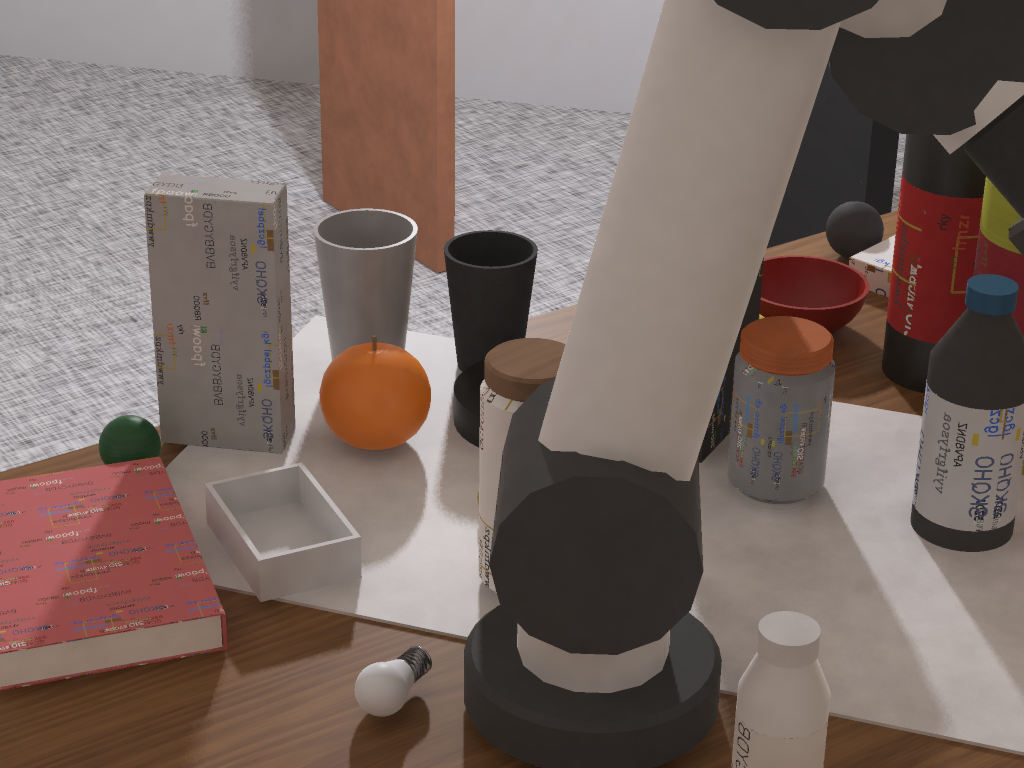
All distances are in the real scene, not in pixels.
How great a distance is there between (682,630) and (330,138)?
2.87 m

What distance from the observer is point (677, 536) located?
3.469 ft

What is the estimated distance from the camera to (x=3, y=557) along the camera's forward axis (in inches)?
49.30

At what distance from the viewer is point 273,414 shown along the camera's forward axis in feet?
4.60

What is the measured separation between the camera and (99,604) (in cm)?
121.0

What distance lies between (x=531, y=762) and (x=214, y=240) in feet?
1.38

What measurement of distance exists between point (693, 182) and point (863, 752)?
1.130ft

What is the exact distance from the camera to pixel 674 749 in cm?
112.2

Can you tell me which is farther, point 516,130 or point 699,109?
point 516,130

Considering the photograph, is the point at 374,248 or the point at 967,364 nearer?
the point at 967,364

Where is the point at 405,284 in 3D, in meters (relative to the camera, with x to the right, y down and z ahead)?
(-0.074, -0.069, 1.484)

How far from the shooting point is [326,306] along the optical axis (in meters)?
1.50

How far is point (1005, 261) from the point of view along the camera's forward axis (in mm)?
1350

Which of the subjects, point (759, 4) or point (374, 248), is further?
point (374, 248)

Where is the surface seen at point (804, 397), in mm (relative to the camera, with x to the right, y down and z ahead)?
(181, 8, 1327)

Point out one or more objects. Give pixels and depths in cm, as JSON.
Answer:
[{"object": "bottle", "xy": [783, 697], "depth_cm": 103.0}, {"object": "ball", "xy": [854, 228], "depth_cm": 168.6}]

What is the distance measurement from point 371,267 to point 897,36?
20.44 inches

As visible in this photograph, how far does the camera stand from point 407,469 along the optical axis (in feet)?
4.59
